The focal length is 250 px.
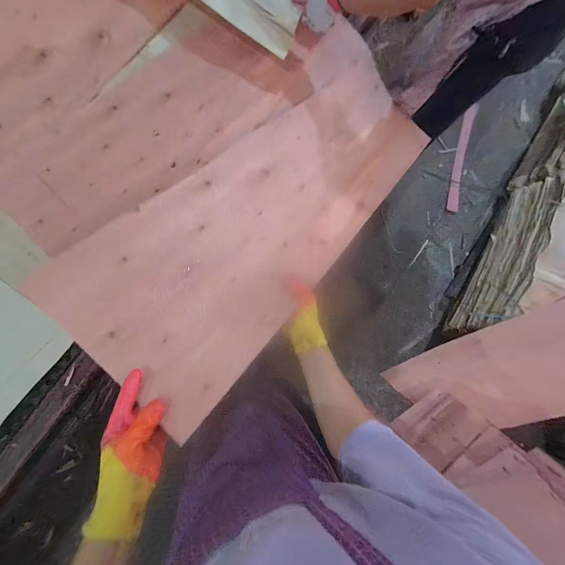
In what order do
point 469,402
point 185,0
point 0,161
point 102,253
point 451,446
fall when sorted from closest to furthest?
point 102,253 < point 0,161 < point 185,0 < point 451,446 < point 469,402

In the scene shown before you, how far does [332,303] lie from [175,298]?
1.095 meters

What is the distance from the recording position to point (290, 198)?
667 mm

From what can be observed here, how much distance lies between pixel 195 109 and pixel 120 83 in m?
0.232

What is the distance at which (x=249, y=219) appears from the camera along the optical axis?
24.10 inches

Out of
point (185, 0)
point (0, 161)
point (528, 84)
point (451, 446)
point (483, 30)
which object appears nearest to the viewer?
point (483, 30)

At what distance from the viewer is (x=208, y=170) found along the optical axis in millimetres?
623

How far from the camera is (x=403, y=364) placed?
1386mm

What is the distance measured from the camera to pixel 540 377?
1.080 m

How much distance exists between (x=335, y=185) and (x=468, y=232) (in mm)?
1286

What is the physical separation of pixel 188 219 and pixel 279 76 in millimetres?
634

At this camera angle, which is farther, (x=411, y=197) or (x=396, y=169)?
(x=411, y=197)

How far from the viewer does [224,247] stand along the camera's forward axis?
1.847 ft

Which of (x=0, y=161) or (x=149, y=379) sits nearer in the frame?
(x=149, y=379)

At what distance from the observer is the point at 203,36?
0.783 metres

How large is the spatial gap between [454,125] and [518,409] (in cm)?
162.7

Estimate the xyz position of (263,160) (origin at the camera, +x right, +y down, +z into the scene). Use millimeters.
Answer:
(-53, -333, 672)

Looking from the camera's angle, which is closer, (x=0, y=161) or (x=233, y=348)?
(x=233, y=348)

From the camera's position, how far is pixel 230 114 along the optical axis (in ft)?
2.542

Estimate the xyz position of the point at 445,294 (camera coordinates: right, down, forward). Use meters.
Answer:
(0.955, 0.069, 1.437)

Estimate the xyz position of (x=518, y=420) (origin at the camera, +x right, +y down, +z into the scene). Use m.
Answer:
(1.102, 0.646, 1.147)

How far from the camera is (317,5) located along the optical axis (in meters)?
0.652

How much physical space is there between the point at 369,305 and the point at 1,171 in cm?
158.5
